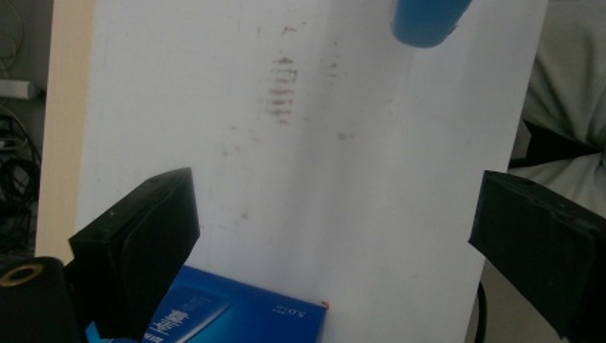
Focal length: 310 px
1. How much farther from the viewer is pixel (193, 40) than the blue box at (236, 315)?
Approx. 0.061 m
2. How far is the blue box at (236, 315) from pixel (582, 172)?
Approx. 0.473 m
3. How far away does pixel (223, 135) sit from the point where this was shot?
Approx. 0.361 m
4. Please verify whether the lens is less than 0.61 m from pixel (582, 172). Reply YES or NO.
YES
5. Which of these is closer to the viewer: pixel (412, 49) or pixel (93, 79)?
Pixel (412, 49)
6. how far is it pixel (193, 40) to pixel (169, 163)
Approx. 0.149 m
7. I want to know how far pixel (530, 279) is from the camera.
Approx. 0.074 m
